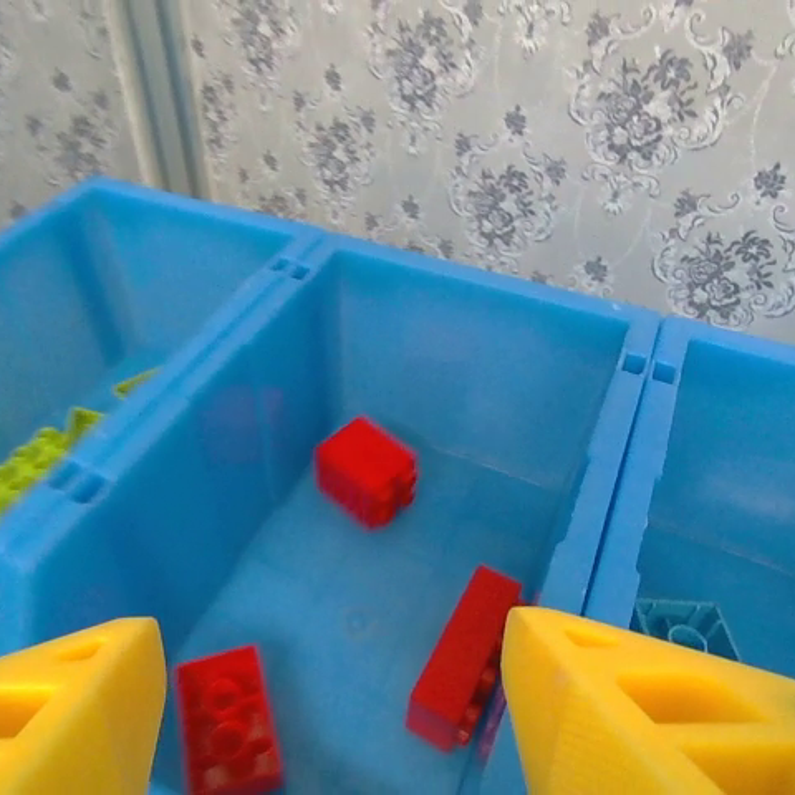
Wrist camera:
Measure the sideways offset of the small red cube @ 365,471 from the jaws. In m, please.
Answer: 0.019 m right
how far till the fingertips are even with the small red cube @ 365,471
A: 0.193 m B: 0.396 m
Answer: A
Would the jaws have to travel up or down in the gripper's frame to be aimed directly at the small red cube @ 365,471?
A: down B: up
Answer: A
